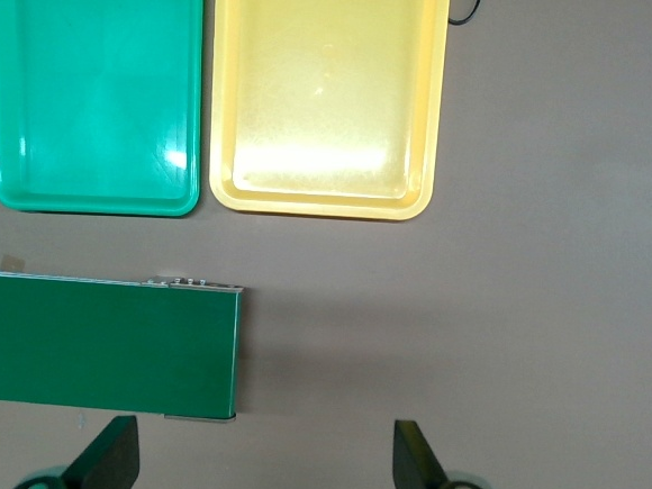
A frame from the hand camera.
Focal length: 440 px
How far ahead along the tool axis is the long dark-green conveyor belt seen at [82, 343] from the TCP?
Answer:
Still 13.0in.
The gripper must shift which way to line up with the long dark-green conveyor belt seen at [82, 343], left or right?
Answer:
Left.
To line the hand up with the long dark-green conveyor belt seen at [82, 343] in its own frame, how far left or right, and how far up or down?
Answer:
It's 9.2in left and 2.4in down.
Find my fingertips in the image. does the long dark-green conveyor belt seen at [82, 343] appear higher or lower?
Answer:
In the image, the long dark-green conveyor belt seen at [82, 343] appears higher than the fingertips.
